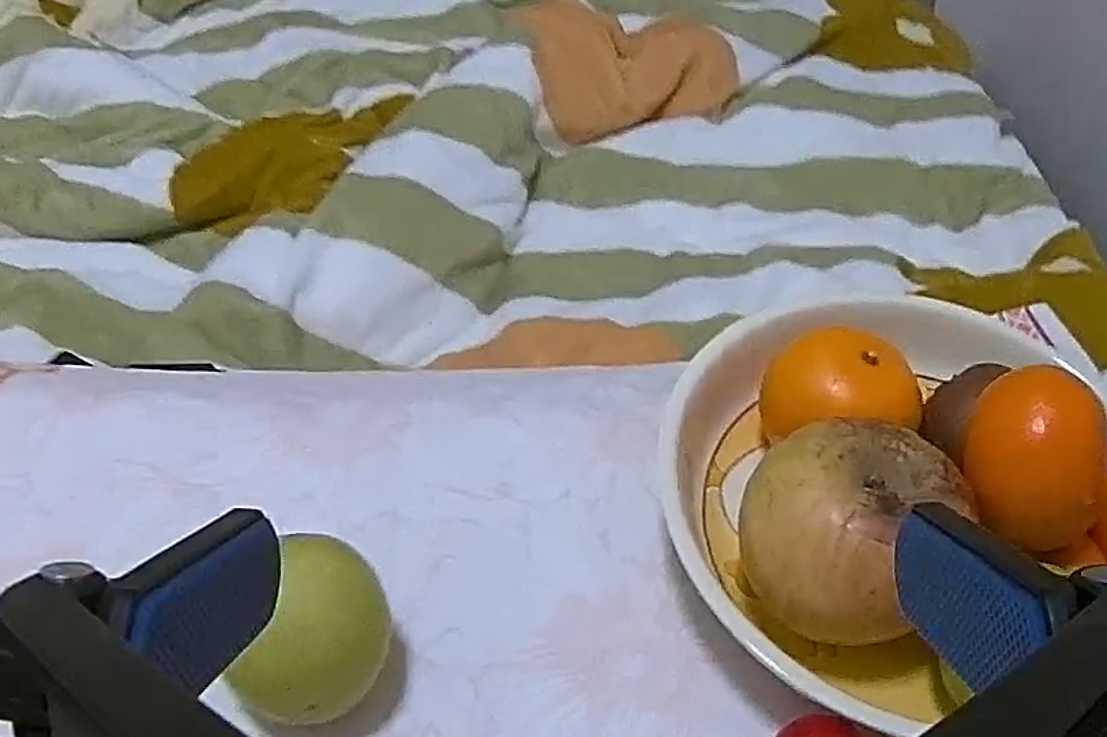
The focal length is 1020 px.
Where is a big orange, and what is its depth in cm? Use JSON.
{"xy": [829, 375], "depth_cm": 34.4}
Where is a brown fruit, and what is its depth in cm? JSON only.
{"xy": [829, 497], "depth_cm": 28.1}
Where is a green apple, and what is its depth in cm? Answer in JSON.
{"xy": [314, 664], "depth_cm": 25.5}
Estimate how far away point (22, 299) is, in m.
0.643
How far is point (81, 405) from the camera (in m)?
0.357
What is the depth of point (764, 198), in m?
0.840
